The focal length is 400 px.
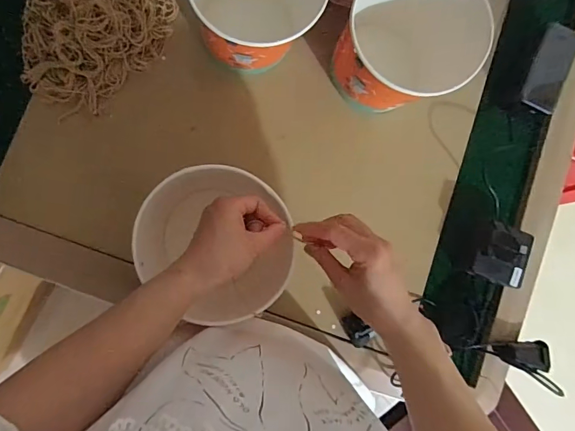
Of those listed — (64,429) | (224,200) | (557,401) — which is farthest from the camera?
(557,401)

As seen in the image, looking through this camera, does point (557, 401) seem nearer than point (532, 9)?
No

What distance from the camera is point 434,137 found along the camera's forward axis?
601mm

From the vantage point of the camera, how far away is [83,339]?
317 millimetres

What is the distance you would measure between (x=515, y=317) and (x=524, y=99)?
1.007ft

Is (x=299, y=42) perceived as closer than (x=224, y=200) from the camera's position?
No

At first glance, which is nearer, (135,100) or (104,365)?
(104,365)

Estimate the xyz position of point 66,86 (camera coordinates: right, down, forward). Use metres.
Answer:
(-0.287, -0.168, 0.473)

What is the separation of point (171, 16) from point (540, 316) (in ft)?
7.32

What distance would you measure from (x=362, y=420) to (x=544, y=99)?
51.5 centimetres

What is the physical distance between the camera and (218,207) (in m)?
0.37

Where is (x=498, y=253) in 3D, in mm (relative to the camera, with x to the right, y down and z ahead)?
(273, 46, 568)

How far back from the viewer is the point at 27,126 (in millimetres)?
473

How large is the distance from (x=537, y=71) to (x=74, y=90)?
638 mm

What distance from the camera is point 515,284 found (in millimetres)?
577

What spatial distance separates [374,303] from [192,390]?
179 millimetres

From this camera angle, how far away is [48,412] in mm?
289

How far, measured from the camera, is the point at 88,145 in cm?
49.8

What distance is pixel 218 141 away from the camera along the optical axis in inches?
21.56

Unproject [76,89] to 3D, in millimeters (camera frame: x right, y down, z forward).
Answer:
(-276, -164, 478)

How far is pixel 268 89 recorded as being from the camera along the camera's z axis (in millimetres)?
539

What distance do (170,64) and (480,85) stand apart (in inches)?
18.01

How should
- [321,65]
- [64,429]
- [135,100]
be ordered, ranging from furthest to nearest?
[321,65], [135,100], [64,429]
